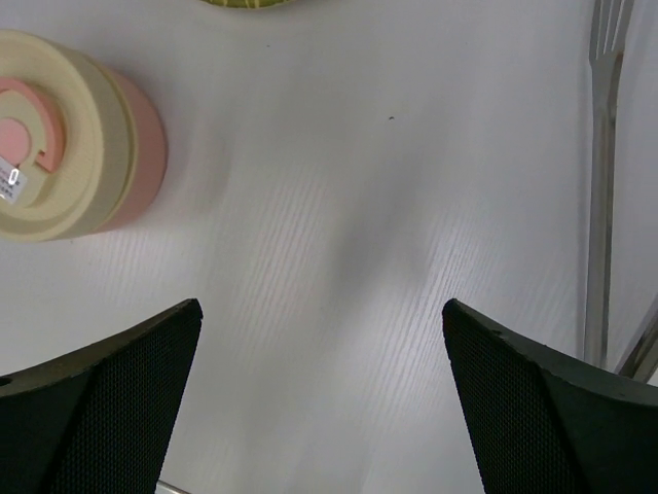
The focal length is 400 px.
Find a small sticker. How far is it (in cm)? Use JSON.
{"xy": [12, 180], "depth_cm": 22.4}
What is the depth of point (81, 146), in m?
0.222
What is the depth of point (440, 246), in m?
0.263
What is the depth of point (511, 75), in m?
0.245
